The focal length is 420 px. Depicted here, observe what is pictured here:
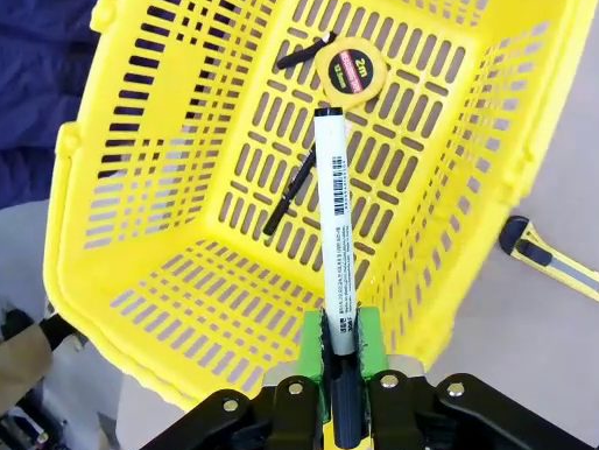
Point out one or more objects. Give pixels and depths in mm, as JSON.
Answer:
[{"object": "thin black pen", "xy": [289, 189], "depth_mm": 391}, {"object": "round yellow-and-black tape measure", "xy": [352, 68], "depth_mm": 337}, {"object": "white-barrelled marker", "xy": [337, 233], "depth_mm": 132}]

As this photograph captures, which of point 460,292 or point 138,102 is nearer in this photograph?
point 460,292

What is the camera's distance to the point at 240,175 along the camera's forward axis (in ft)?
1.36

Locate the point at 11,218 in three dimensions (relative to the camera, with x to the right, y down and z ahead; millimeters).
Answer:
(-1516, -19, 1855)

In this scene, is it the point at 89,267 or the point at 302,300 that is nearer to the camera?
the point at 89,267

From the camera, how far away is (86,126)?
9.65 inches

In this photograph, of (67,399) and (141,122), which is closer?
(141,122)

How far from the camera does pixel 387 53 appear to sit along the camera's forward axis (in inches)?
13.70

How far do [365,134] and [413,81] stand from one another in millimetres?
66

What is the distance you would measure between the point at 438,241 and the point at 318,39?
9.11 inches

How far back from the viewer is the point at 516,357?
1.247ft

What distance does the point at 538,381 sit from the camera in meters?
0.38

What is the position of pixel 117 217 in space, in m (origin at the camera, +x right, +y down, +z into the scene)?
(-0.145, -0.005, 0.315)

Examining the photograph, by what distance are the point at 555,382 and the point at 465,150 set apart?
11.62 inches

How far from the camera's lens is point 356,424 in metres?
0.14

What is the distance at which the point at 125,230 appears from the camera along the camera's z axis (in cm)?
33.2

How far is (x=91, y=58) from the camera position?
1.329 feet

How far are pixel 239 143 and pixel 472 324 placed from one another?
293 mm
